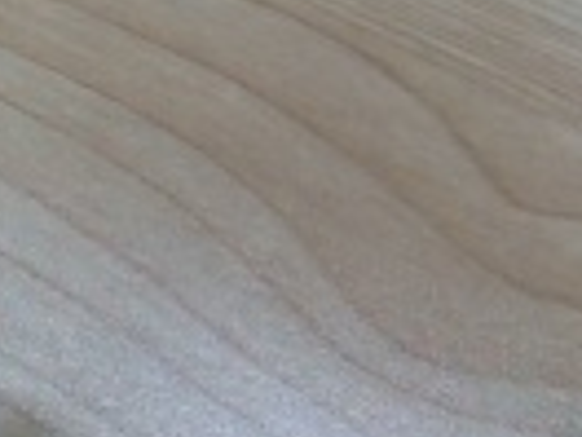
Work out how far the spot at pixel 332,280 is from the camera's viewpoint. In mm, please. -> 115 millimeters.
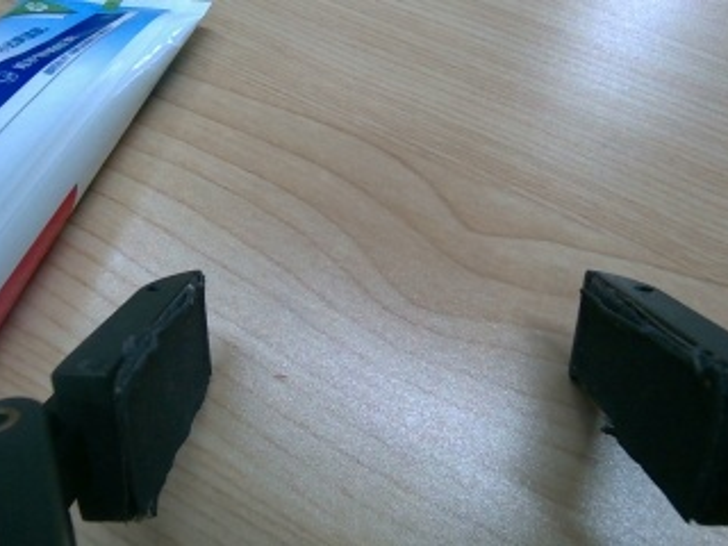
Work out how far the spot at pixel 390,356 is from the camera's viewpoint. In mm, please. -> 106 millimeters.
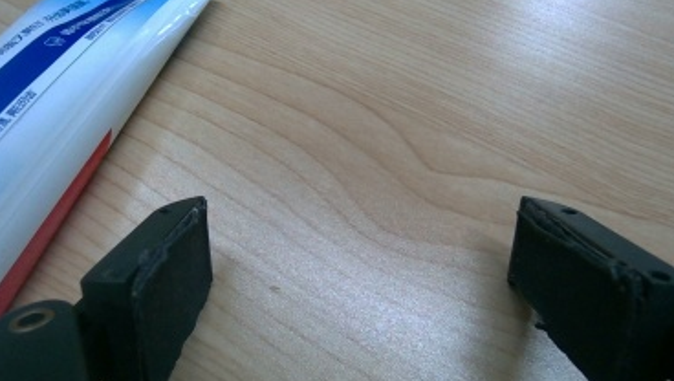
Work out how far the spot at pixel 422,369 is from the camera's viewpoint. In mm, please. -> 93 millimeters.
